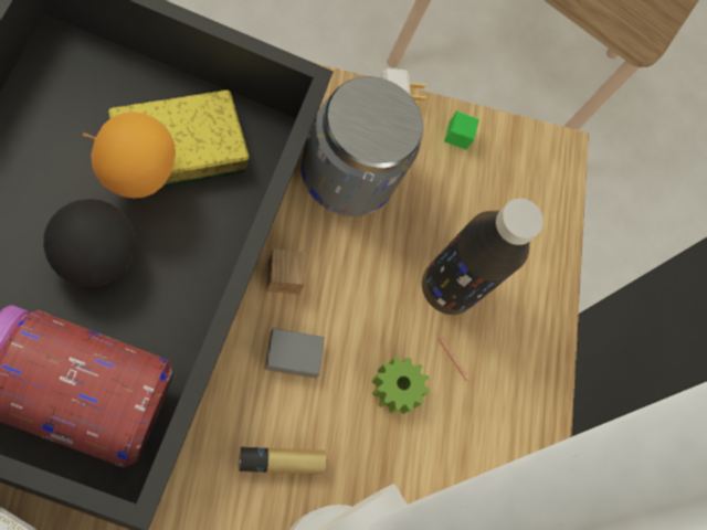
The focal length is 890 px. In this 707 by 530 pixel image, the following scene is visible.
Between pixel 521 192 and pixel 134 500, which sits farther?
pixel 521 192

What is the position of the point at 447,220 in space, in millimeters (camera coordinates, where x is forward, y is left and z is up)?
(789, -84, 40)

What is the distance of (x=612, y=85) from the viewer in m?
1.587

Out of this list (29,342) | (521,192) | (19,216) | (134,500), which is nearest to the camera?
(29,342)

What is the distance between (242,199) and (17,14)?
228mm

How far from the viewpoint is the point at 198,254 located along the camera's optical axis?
2.376 feet

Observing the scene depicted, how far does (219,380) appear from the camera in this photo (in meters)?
0.698

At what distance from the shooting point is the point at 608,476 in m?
0.317

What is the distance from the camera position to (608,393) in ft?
3.952

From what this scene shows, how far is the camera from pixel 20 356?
59.0 cm

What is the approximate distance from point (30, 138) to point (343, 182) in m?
0.258

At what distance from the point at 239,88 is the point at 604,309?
2.329 feet

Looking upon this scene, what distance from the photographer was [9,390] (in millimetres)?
588

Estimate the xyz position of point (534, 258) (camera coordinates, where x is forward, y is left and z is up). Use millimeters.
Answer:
(796, -161, 5)

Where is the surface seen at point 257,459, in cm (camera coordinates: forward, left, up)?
(66.7, 7.2, -14.6)

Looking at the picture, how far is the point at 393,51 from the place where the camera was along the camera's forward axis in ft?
6.167

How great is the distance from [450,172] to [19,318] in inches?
15.35

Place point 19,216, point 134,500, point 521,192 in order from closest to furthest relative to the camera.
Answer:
1. point 134,500
2. point 19,216
3. point 521,192

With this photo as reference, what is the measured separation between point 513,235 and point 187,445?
0.290 metres

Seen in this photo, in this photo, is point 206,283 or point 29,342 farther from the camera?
point 206,283

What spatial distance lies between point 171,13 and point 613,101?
1.524m

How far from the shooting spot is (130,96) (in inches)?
29.77
